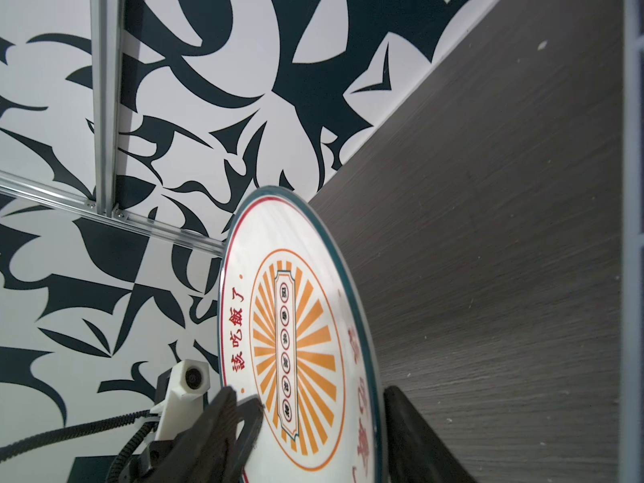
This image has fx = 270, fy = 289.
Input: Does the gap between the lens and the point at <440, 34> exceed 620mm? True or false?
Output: False
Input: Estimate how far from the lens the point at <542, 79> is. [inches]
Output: The depth is 10.6in.
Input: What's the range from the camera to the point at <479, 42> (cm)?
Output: It's roughly 34.3cm from the lens.
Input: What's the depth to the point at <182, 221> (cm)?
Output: Maybe 72.7cm.
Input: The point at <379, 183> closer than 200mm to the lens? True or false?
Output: False
